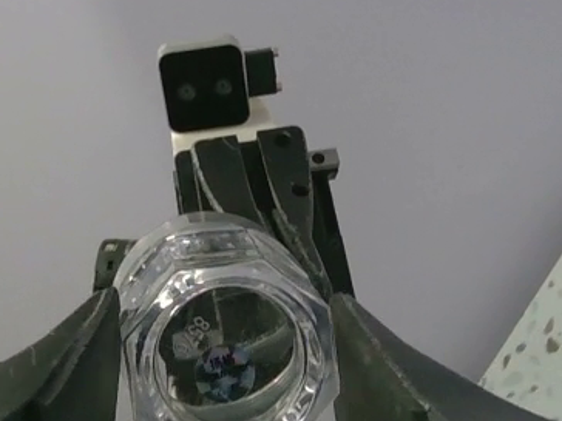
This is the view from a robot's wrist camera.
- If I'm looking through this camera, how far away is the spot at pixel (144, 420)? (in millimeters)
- About 110 mm
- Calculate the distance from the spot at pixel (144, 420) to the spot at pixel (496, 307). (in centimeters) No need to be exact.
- About 79 cm
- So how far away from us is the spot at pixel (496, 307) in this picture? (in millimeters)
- About 828 mm
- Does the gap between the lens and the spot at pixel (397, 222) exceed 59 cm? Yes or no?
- Yes
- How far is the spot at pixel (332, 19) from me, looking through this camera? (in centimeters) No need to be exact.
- About 70 cm
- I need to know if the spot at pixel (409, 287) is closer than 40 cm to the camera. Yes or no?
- No
